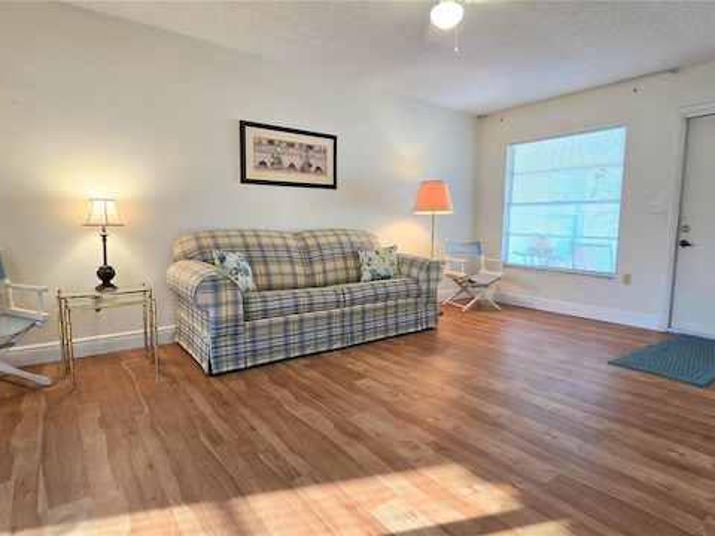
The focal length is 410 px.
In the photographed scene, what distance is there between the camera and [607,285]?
4.28 m

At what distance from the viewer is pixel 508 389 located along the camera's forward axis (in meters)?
2.45

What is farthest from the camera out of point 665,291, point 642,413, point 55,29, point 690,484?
point 665,291

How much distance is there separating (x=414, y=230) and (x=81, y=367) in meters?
3.51

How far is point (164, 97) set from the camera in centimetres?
305

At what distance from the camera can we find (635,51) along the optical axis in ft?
10.9

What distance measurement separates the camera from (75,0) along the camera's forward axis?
2.59m

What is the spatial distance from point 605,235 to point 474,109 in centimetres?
209

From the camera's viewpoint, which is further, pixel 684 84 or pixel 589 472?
pixel 684 84

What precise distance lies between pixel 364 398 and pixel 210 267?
131cm

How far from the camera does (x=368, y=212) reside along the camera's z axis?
173 inches

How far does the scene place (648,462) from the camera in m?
1.73

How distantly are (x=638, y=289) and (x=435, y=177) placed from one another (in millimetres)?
2389

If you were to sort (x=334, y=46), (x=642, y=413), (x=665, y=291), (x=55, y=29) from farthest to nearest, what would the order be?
(x=665, y=291) > (x=334, y=46) > (x=55, y=29) > (x=642, y=413)

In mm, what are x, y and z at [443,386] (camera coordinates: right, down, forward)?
(514, 715, 2476)

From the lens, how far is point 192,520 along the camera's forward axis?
4.41ft

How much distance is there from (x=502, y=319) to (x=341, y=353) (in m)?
2.00

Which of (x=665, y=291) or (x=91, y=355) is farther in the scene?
(x=665, y=291)

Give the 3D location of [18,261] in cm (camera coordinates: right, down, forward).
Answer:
(-224, -4, 263)

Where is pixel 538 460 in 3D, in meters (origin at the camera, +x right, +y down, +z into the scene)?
(0.75, 0.81, 1.73)

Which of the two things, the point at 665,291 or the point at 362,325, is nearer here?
the point at 362,325

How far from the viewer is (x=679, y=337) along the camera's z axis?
12.1 ft

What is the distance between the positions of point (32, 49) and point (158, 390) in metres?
2.33
